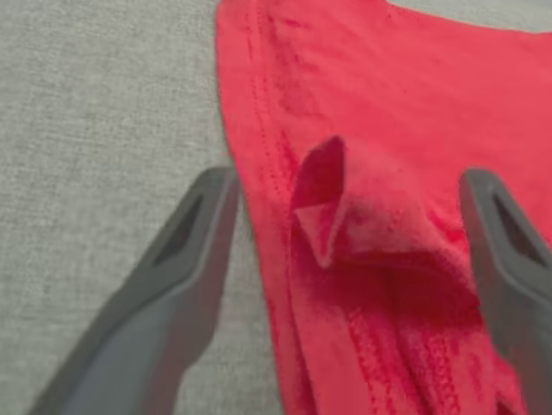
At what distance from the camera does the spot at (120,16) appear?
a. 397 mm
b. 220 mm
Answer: b
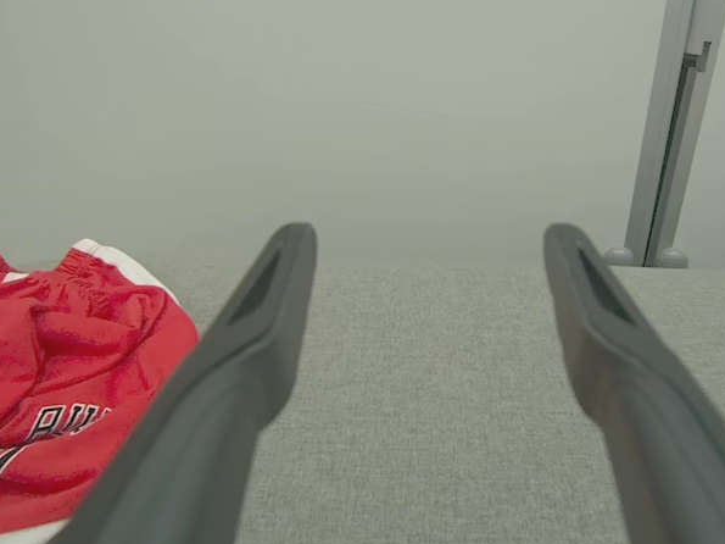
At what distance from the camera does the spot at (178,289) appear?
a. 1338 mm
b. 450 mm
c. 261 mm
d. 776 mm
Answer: b
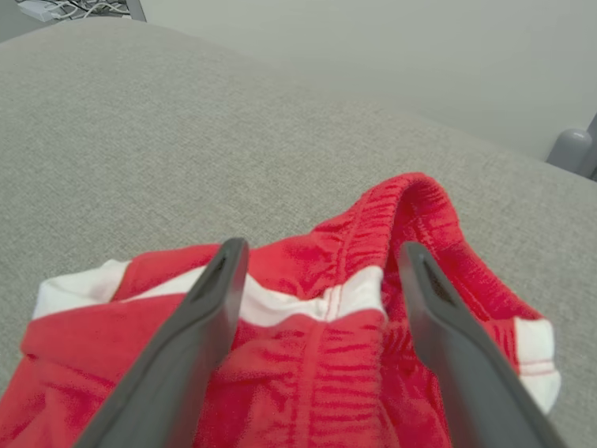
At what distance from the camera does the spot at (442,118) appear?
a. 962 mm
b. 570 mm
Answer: b
